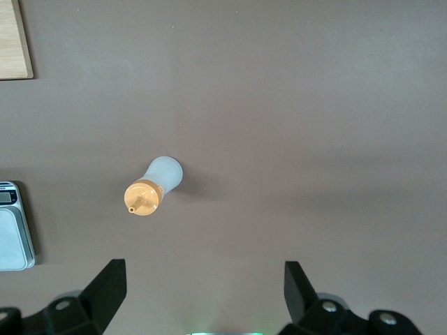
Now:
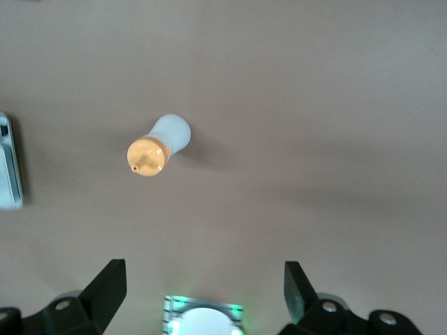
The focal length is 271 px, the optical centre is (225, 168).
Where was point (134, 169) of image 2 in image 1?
[131, 210]
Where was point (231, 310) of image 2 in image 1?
out of view
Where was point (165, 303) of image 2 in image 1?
out of view
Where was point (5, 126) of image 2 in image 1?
[14, 193]
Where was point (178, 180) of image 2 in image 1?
[178, 216]
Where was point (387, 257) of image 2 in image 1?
[394, 258]
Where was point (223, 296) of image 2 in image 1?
[240, 326]
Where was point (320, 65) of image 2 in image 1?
[288, 91]
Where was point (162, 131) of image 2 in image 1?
[154, 172]
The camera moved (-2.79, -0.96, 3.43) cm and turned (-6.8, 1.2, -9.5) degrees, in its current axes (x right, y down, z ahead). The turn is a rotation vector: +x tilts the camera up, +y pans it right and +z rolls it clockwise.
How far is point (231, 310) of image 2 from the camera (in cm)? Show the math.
Same point in image 1: out of view, so can't triangulate
Depth by eye ≈ 67.4 cm
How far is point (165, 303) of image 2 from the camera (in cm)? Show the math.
Same point in image 1: out of view, so can't triangulate
Depth by eye ≈ 67.8 cm
